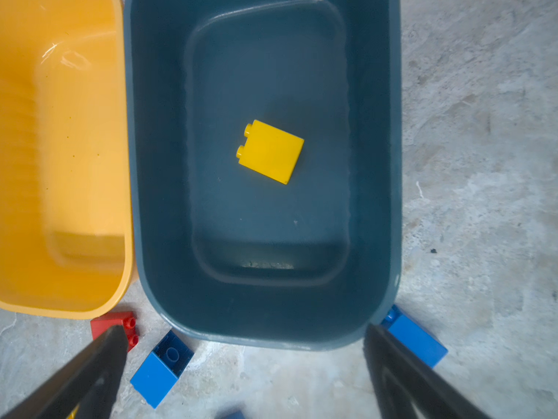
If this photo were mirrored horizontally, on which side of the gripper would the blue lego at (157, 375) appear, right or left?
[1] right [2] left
[1] right
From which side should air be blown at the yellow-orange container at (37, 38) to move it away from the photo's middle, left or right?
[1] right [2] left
[1] right
